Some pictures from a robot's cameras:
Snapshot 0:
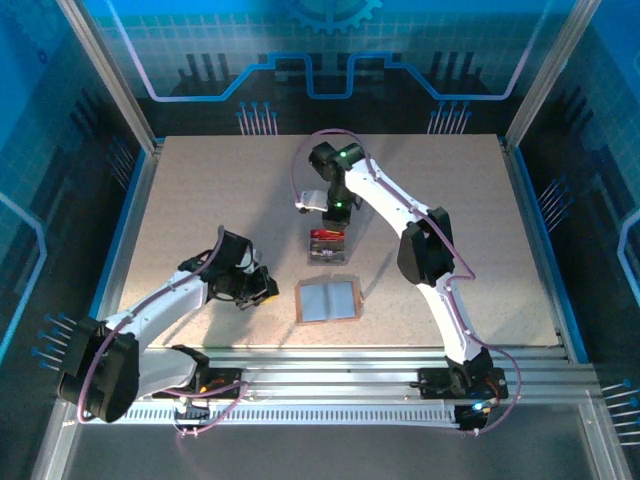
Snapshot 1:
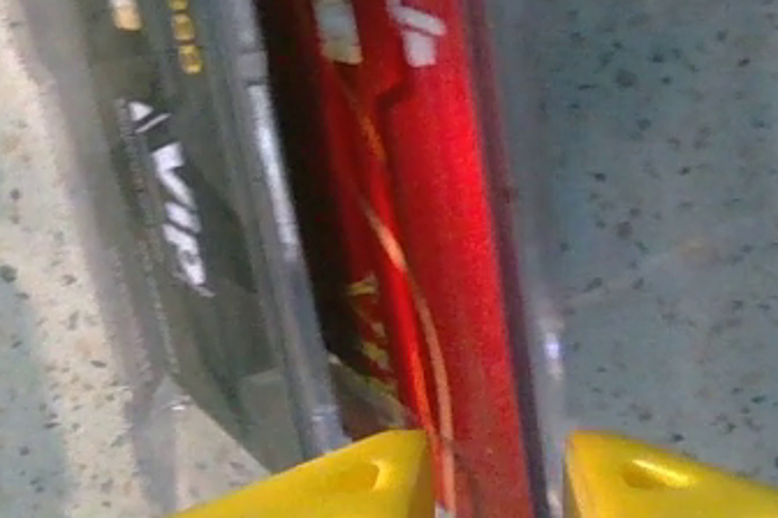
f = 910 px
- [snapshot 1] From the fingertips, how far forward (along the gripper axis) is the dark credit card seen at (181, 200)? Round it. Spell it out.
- Five centimetres
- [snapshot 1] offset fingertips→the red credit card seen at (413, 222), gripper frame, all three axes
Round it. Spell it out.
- Left: one centimetre, up: one centimetre, forward: three centimetres
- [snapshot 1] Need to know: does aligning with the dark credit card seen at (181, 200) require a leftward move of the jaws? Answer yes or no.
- Yes
